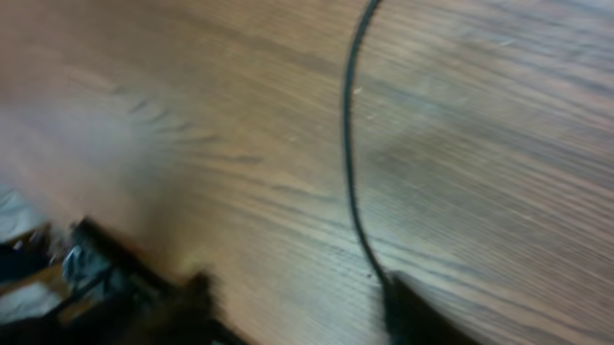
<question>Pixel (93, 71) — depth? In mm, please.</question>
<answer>336 millimetres.</answer>
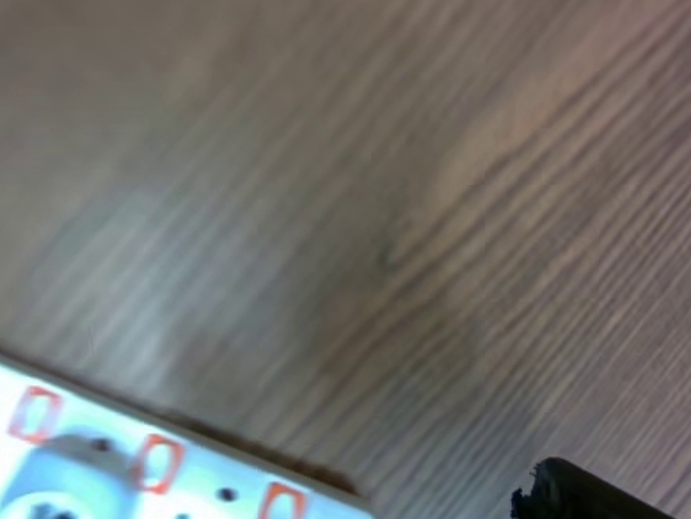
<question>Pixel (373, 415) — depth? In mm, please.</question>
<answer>262 millimetres.</answer>
